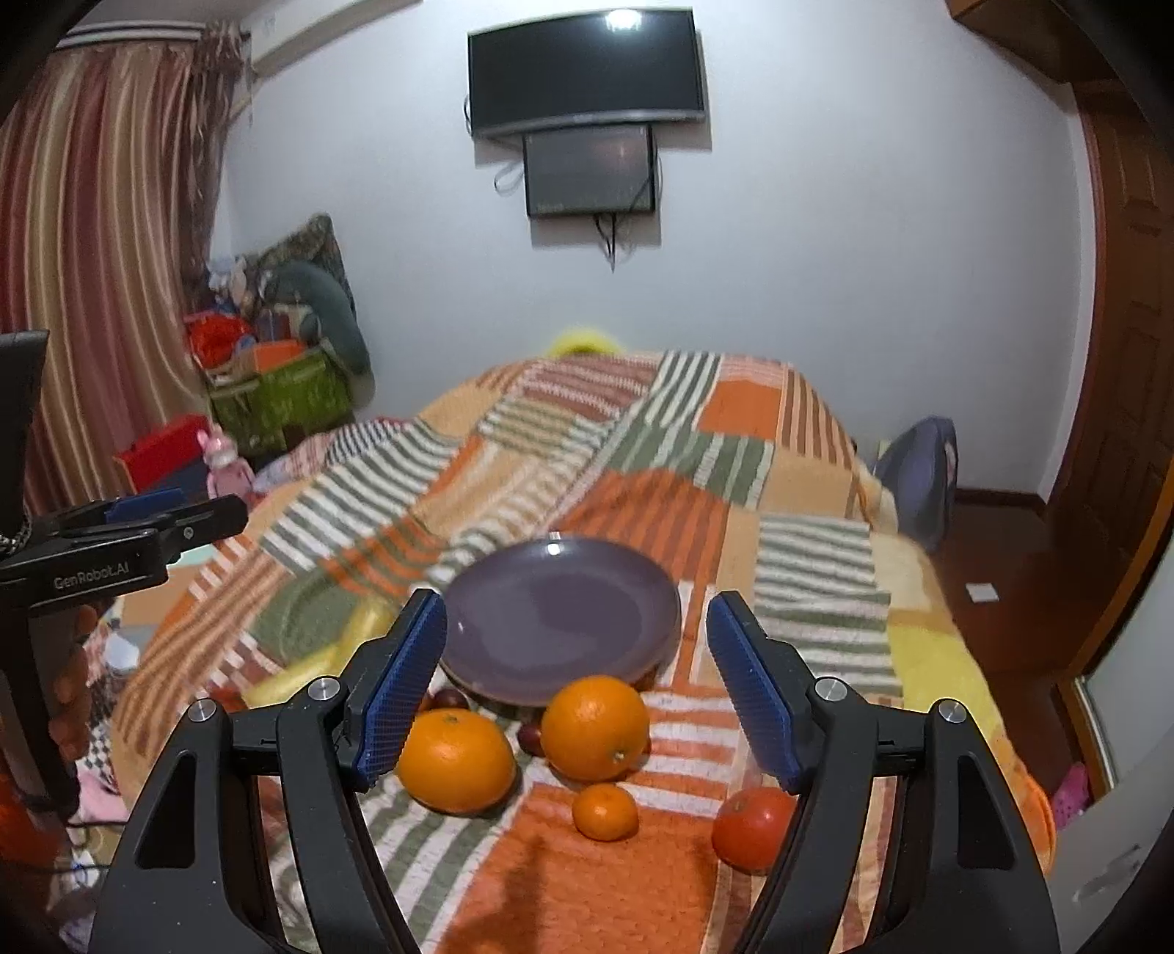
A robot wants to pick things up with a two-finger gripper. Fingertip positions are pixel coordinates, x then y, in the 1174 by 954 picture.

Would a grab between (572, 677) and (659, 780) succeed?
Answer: Yes

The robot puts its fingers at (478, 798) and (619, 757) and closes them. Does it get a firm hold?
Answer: No

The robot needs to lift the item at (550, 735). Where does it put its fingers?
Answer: [[517, 743], [669, 732]]

